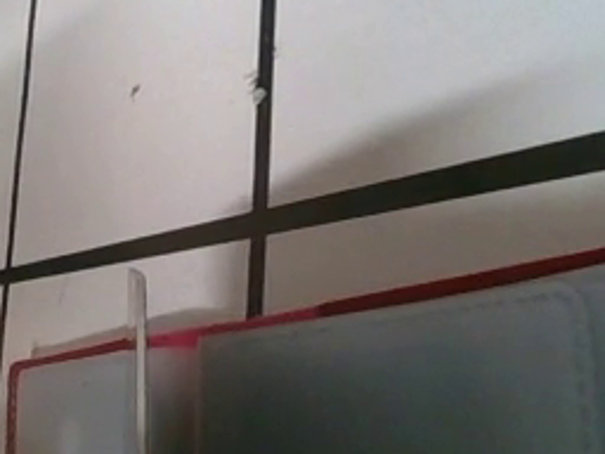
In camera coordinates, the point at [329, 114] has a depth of 13 centimetres.
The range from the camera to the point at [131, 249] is 17 centimetres.
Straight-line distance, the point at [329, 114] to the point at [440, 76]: 2 centimetres.
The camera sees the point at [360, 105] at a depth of 13 centimetres.
